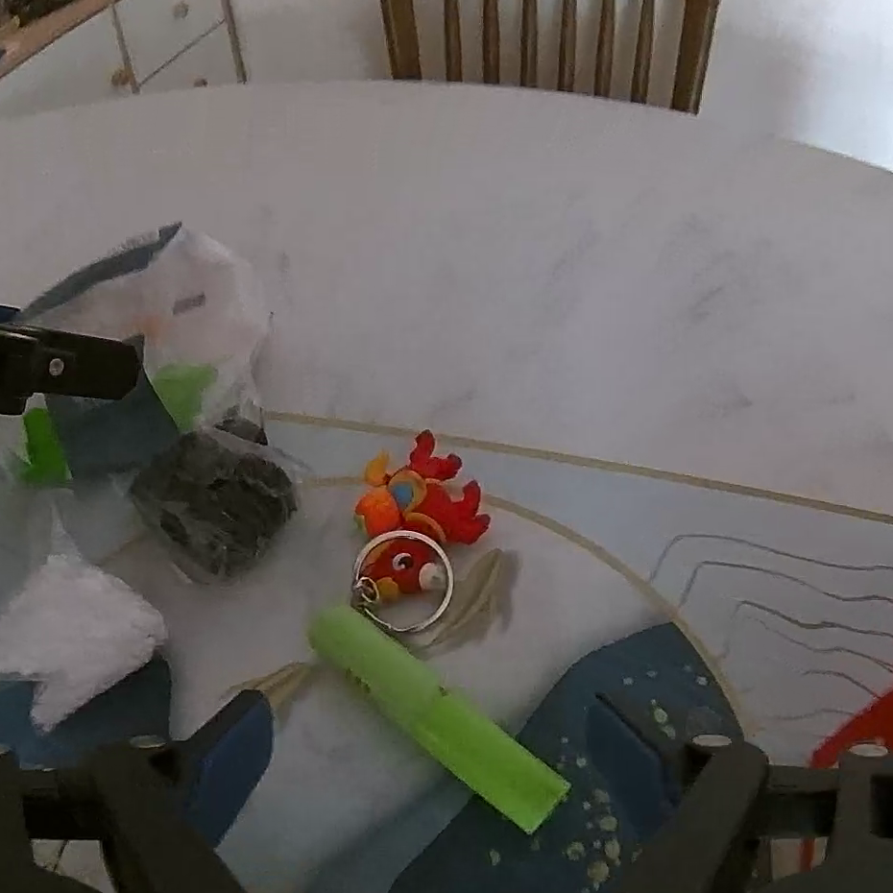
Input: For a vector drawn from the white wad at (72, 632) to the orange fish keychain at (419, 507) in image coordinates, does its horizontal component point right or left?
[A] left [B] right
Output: [B]
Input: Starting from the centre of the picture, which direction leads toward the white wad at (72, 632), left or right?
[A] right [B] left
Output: [B]
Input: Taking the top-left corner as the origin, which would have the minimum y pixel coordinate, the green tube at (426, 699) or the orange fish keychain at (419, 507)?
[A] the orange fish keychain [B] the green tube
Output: [A]
